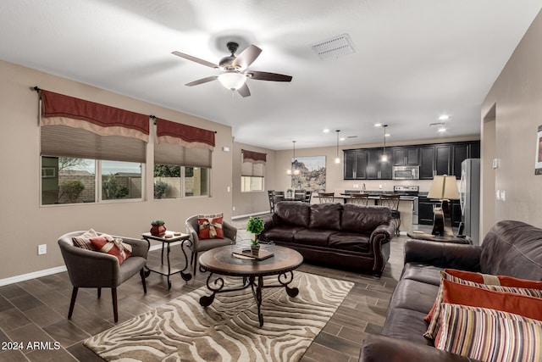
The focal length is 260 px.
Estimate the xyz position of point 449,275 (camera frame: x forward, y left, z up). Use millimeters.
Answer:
(1393, -944, -502)

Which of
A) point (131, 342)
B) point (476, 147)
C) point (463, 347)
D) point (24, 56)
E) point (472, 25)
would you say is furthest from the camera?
point (476, 147)

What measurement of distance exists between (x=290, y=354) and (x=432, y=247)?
167cm

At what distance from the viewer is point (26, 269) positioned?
3309 mm

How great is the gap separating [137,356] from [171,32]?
2741 mm

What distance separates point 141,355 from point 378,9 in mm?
3199

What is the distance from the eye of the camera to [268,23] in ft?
7.73

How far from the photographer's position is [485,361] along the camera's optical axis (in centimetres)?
93

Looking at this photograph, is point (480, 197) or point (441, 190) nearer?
point (441, 190)

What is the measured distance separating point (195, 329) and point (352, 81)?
11.5ft

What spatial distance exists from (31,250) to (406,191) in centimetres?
888

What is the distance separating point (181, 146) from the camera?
5332mm

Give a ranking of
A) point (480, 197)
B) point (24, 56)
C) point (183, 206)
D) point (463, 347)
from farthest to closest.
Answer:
point (183, 206) → point (480, 197) → point (24, 56) → point (463, 347)

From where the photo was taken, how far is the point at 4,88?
314cm

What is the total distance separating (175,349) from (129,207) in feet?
10.2

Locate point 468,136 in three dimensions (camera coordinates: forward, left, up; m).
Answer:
(7.51, -5.65, 1.28)

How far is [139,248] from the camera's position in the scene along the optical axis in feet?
9.34

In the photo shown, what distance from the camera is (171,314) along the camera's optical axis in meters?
2.43

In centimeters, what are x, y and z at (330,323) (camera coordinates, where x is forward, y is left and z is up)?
(232, -53, -125)

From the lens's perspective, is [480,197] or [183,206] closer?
[480,197]

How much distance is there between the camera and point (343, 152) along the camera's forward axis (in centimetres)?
949

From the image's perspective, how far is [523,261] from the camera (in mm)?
1533

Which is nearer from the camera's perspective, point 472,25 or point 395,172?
point 472,25
